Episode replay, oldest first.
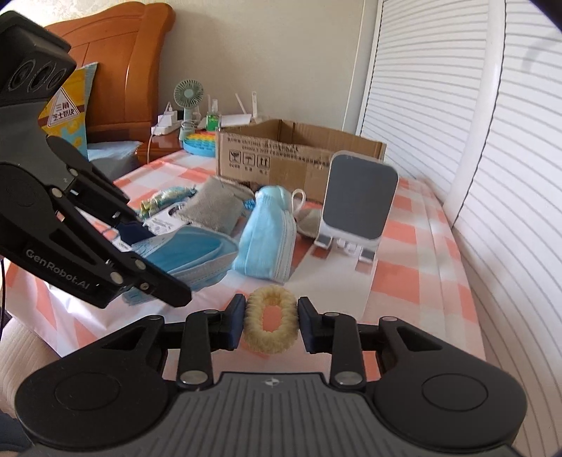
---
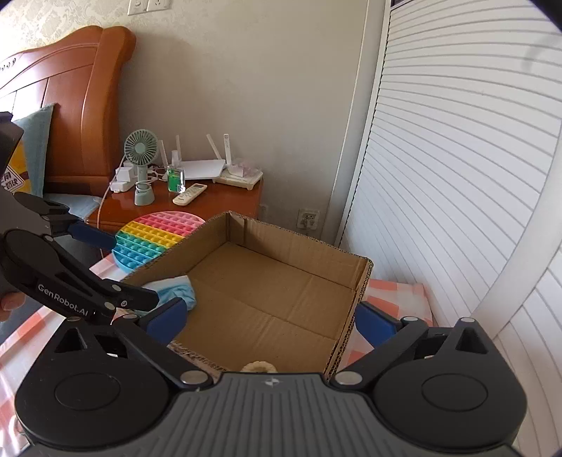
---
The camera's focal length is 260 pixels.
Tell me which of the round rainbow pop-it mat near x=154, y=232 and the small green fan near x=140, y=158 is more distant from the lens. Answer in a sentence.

Of the round rainbow pop-it mat near x=154, y=232 and the small green fan near x=140, y=158, the one with the larger depth is the small green fan.

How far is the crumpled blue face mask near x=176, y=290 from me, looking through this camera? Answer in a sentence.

The scene depth at the crumpled blue face mask near x=176, y=290 is 313 mm.

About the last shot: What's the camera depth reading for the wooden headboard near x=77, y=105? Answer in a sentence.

From the look of it, the wooden headboard near x=77, y=105 is 619 mm from the camera.

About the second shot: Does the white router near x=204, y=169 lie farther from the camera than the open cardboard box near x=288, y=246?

Yep.

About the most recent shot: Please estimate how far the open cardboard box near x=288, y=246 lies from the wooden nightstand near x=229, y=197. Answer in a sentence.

The direct distance between the open cardboard box near x=288, y=246 and the wooden nightstand near x=229, y=197 works out to 408 mm.

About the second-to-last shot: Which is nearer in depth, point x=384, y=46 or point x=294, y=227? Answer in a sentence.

Point x=384, y=46 and point x=294, y=227 differ in depth, and the closer of them is point x=294, y=227.

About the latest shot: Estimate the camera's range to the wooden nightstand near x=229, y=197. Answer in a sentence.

The picture puts the wooden nightstand near x=229, y=197 at a depth of 772 mm.

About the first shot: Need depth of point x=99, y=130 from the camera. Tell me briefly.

The camera's distance to point x=99, y=130 comes out to 829 mm.

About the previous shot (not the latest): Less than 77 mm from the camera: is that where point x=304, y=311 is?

Nope.

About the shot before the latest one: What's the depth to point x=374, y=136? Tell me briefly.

The depth of point x=374, y=136 is 885 mm.

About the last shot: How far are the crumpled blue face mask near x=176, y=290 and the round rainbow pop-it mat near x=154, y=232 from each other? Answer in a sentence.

A string stretched from the crumpled blue face mask near x=176, y=290 to the round rainbow pop-it mat near x=154, y=232 would measure 208 mm.

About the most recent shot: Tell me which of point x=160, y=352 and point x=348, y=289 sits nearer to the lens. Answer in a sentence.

Of point x=160, y=352 and point x=348, y=289, nearest the camera position is point x=160, y=352.

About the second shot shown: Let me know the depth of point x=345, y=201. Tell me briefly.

Point x=345, y=201 is at a depth of 995 mm.

